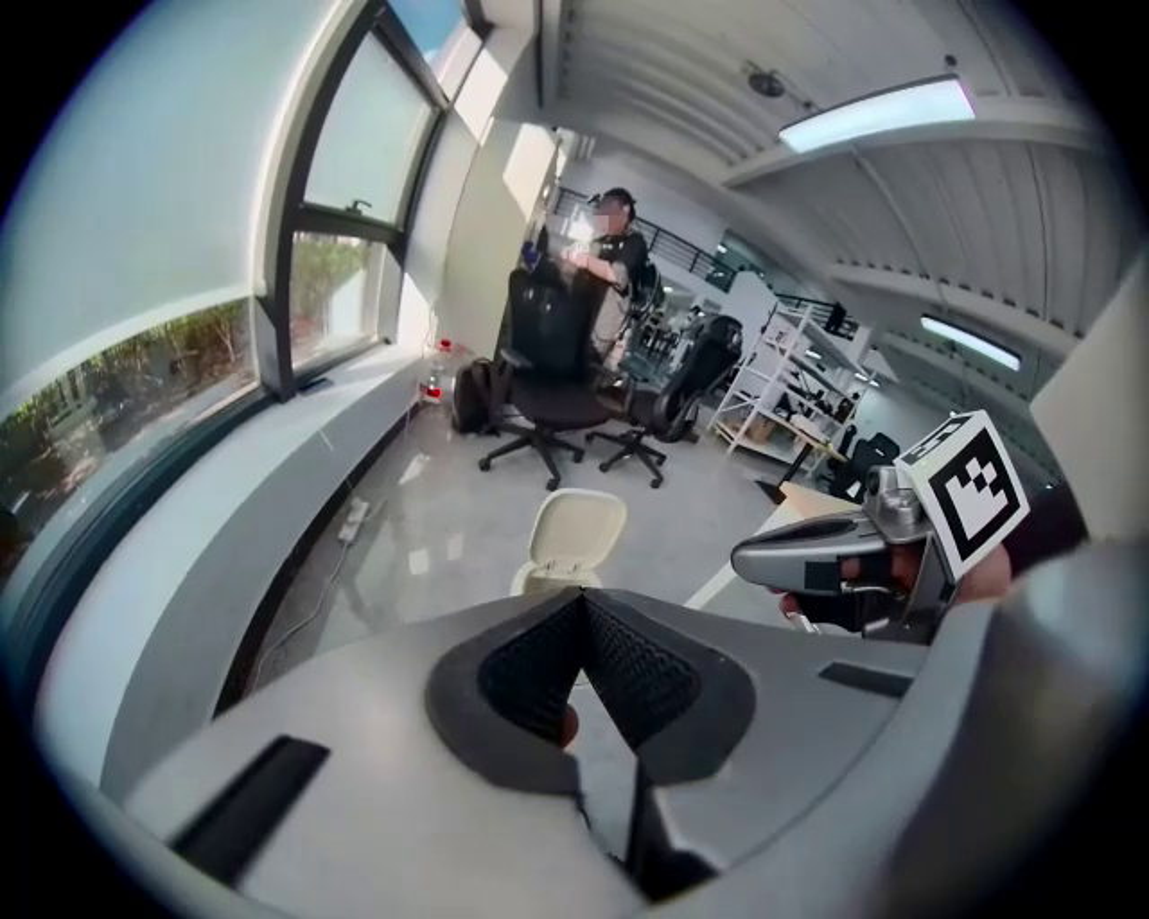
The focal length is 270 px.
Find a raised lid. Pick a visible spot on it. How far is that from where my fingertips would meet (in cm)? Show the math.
Where the fingertips would meet: at (595, 578), depth ≈ 11.0 cm
Raised lid: at (578, 532), depth ≈ 58.5 cm
Ahead = object depth − fingertip depth = 58.5 − 11.0 = 47.5 cm
Right of the fingertips ≈ -0.3 cm
Down from the fingertips ≈ 12.0 cm
Distance = √(ahead² + right² + down²) = √(47.5² + (-0.3)² + 12.0²) = 49.0 cm
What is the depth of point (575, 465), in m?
1.70
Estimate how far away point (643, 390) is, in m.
1.79
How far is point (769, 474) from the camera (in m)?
2.90
